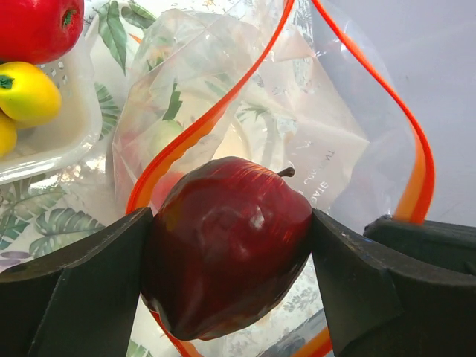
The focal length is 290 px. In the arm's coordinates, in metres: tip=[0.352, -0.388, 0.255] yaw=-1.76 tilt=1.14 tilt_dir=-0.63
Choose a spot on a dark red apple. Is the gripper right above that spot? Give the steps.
Dark red apple: at (227, 251)
Spot straight below the gripper: (229, 216)
Gap right in the image ≈ -0.027 m
Gap up in the image ≈ -0.011 m
Image right, in the arm's axes = (cos(yaw), sin(yaw)) = (cos(-1.76), sin(-1.76)) = (-0.188, -0.982)
Image up, in the arm's axes = (-sin(yaw), cos(yaw)) = (0.982, -0.188)
Move = gap right * image right + gap up * image up = -0.027 * (-0.188, -0.982) + (-0.011) * (0.982, -0.188) = (-0.006, 0.029) m
Goal = tip + move = (0.352, -0.388) + (-0.006, 0.029) = (0.346, -0.359) m
Length of the move = sqrt((-0.006)^2 + 0.029^2) = 0.030 m
Lined up (within 0.02 m)? 0.030 >= 0.02, so no
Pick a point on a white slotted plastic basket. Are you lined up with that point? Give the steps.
White slotted plastic basket: at (76, 126)
Spot straight below the gripper: (229, 216)
Gap right in the image ≈ -0.042 m
Gap up in the image ≈ 0.066 m
Image right, in the arm's axes = (cos(yaw), sin(yaw)) = (cos(-1.76), sin(-1.76)) = (-0.188, -0.982)
Image up, in the arm's axes = (-sin(yaw), cos(yaw)) = (0.982, -0.188)
Move = gap right * image right + gap up * image up = -0.042 * (-0.188, -0.982) + 0.066 * (0.982, -0.188) = (0.073, 0.029) m
Goal = tip + move = (0.352, -0.388) + (0.073, 0.029) = (0.425, -0.359) m
Length of the move = sqrt(0.073^2 + 0.029^2) = 0.079 m
Lined up (within 0.02 m)? 0.079 >= 0.02, so no
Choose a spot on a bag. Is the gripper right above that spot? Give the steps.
Bag: at (263, 82)
Spot straight below the gripper: (229, 216)
Gap right in the image ≈ 0.255 m
Gap up in the image ≈ 0.215 m
Image right, in the arm's axes = (cos(yaw), sin(yaw)) = (cos(-1.76), sin(-1.76)) = (-0.188, -0.982)
Image up, in the arm's axes = (-sin(yaw), cos(yaw)) = (0.982, -0.188)
Move = gap right * image right + gap up * image up = 0.255 * (-0.188, -0.982) + 0.215 * (0.982, -0.188) = (0.163, -0.291) m
Goal = tip + move = (0.352, -0.388) + (0.163, -0.291) = (0.515, -0.679) m
Length of the move = sqrt(0.163^2 + (-0.291)^2) = 0.334 m
Lined up (within 0.02 m)? 0.334 >= 0.02, so no
